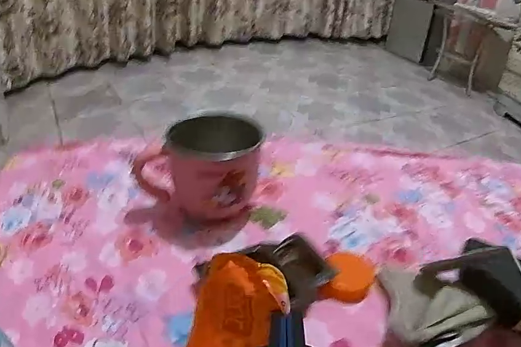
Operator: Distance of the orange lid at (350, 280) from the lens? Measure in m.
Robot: About 0.268 m.
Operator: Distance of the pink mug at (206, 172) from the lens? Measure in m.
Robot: About 0.268 m.
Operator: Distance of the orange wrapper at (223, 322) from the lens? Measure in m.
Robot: About 0.131 m.
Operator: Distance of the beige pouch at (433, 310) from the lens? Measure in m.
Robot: About 0.229 m.
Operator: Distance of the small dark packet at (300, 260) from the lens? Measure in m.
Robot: About 0.278 m.
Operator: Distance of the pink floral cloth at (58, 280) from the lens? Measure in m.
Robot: About 0.247 m.
